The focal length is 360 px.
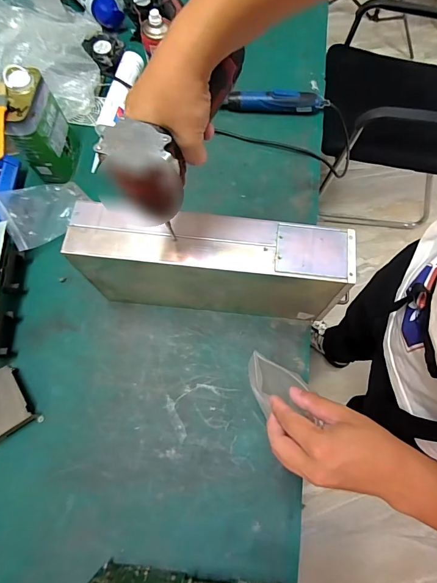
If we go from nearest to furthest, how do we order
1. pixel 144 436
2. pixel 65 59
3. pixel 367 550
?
pixel 144 436 < pixel 65 59 < pixel 367 550

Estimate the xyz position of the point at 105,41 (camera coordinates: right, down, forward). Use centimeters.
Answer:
(-25.7, -58.3, 86.1)

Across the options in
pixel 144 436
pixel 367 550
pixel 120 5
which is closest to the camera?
pixel 144 436

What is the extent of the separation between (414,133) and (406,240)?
582 mm

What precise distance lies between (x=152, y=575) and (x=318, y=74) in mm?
1051

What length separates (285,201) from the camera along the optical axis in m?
0.762

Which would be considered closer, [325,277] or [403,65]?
[325,277]

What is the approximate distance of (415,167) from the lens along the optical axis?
1.183 m

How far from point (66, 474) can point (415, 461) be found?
1.695ft

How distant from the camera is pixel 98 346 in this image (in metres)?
0.670

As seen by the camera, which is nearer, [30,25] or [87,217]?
[87,217]

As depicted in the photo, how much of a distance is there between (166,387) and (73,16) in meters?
0.912

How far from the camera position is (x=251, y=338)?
0.668 m

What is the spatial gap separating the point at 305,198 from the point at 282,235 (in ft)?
0.990

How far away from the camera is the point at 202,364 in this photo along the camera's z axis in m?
0.654

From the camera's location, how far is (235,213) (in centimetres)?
75.2

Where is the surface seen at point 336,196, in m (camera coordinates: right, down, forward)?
(0.537, -0.429, 1.569)

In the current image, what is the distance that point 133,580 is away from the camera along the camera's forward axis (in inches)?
20.23

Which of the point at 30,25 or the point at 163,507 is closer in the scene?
the point at 163,507

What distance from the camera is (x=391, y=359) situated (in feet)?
1.640

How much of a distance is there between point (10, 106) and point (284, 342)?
0.613 meters

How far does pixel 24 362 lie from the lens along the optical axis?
66.0cm

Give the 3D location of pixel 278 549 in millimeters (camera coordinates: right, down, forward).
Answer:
(94, 391, 556)
